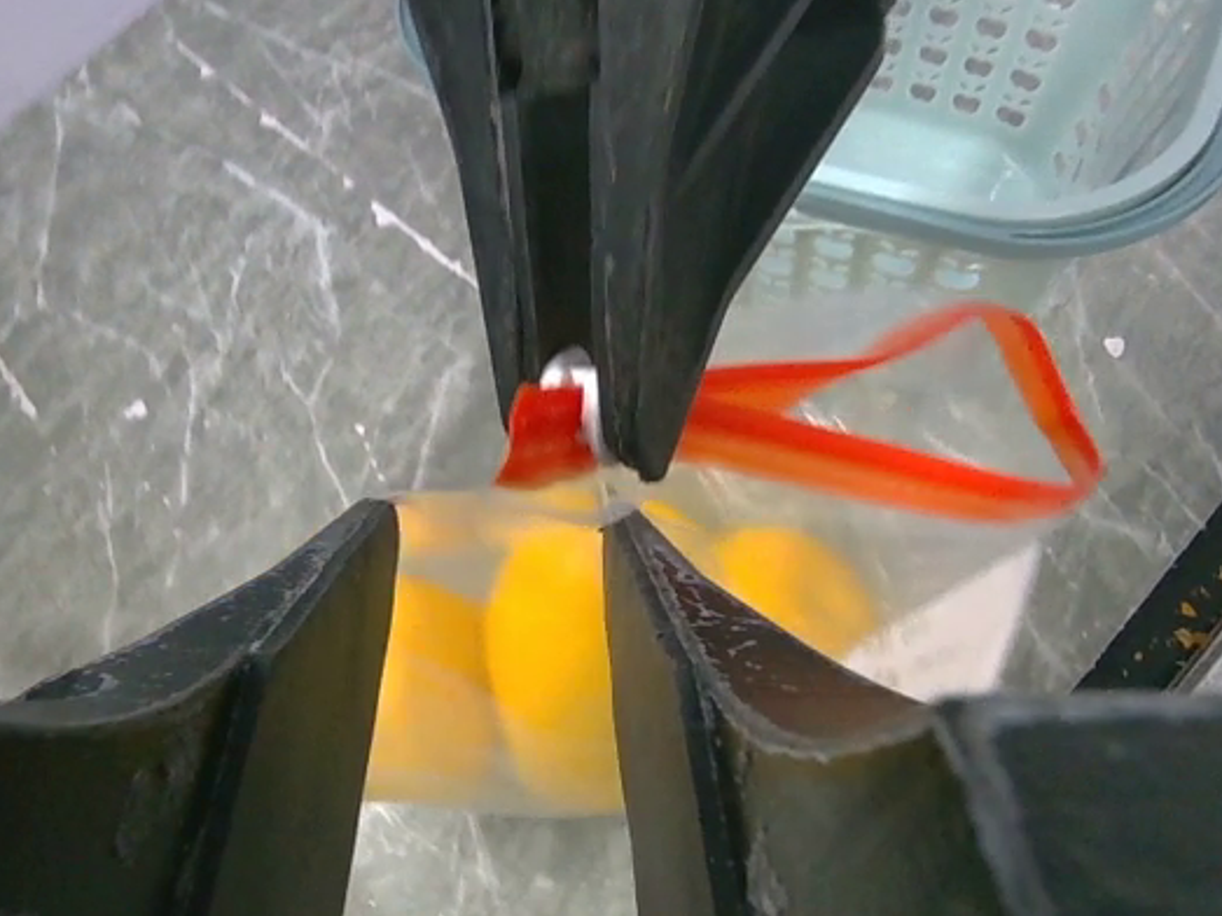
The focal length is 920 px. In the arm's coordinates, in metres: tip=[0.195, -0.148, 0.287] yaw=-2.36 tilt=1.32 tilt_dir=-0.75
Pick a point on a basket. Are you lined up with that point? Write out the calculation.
Basket: pixel (1064, 96)
Spot straight below the gripper: (542, 528)
Gap right in the image ≈ 0.208 m
Gap up in the image ≈ 0.270 m
Image right, in the arm's axes = (cos(yaw), sin(yaw)) = (cos(-2.36), sin(-2.36)) = (-0.710, -0.704)
Image up, in the arm's axes = (-sin(yaw), cos(yaw)) = (0.704, -0.710)
Move = gap right × image right + gap up × image up = 0.208 × (-0.710, -0.704) + 0.270 × (0.704, -0.710) = (0.042, -0.338) m
New position = tip + move = (0.195, -0.148) + (0.042, -0.338) = (0.237, -0.486) m
Length of the move = √(0.042² + (-0.338)²) = 0.341 m
Lined up (within 0.02 m)? 0.341 ≥ 0.02, so no
